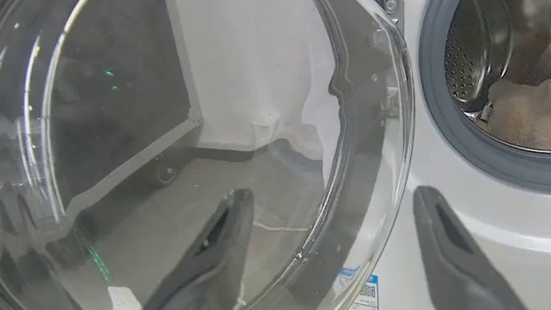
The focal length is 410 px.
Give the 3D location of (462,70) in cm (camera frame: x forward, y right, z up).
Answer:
(78.3, 37.6, 17.2)

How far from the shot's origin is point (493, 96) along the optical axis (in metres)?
0.741

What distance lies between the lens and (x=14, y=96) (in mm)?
206

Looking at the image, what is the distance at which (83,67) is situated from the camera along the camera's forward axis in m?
0.218

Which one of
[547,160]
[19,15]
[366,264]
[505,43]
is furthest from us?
[505,43]

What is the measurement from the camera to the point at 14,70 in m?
0.204

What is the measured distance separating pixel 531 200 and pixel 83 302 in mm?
491

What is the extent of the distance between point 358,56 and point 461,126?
25.2 centimetres

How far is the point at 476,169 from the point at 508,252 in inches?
4.88

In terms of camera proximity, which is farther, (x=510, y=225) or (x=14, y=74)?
(x=510, y=225)

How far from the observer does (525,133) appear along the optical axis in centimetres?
61.3

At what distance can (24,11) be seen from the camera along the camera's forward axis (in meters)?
0.203

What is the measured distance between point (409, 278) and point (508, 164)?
0.231m

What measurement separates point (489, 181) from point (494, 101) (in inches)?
12.06

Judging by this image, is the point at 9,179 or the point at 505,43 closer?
the point at 9,179

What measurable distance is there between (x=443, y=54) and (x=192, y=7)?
31.3 cm

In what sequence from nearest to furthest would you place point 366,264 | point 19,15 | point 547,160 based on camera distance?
1. point 19,15
2. point 366,264
3. point 547,160

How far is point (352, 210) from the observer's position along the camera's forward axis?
321 millimetres

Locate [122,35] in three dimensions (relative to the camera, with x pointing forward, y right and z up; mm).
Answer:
(226, -78, 62)

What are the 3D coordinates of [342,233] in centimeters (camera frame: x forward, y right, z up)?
(32.0, 5.3, -6.4)

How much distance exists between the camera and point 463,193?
508 mm

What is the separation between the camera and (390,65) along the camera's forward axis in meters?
0.286

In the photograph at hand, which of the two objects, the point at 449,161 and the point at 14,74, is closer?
the point at 14,74
